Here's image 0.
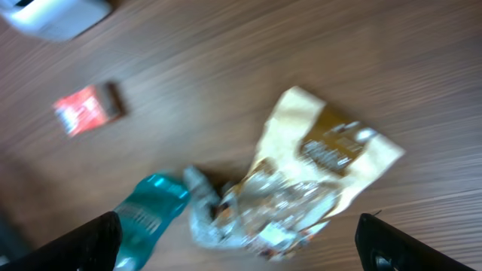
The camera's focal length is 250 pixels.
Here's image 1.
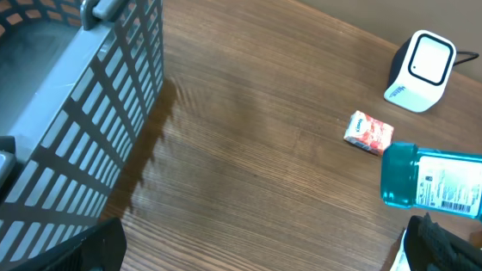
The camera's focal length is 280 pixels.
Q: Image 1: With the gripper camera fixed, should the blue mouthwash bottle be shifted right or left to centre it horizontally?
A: left
